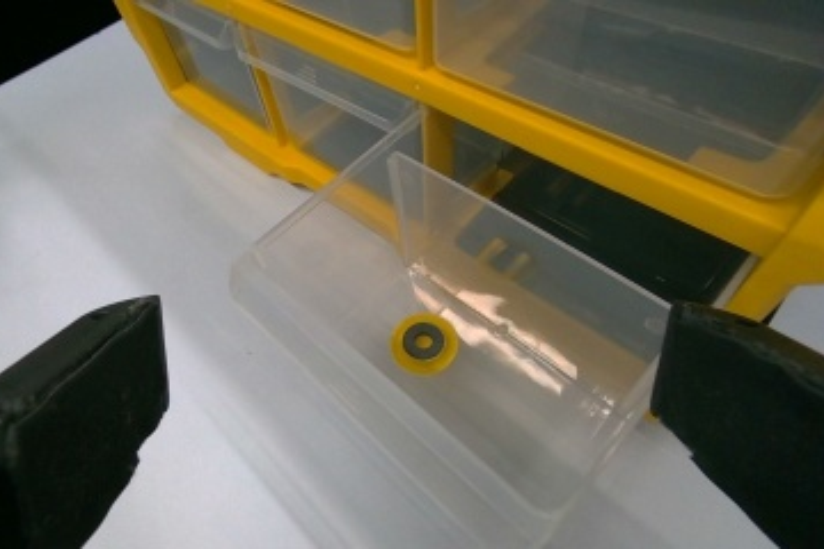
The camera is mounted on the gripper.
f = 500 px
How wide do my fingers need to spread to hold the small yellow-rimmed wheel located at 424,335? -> 2.7 centimeters
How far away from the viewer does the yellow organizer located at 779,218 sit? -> 12.3 centimeters
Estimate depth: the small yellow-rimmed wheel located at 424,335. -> 22.4 centimeters
